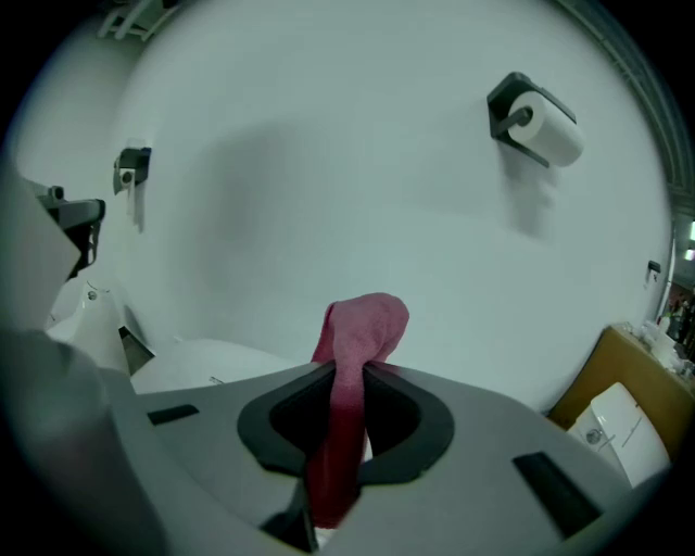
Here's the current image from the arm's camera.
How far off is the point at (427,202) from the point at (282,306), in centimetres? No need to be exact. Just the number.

33

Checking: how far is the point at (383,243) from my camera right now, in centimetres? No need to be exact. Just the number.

26

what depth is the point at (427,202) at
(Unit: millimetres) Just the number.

235

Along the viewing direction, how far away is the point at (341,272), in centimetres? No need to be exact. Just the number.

29

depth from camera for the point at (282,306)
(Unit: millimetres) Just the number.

323

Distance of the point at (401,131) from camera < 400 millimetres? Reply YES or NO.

YES

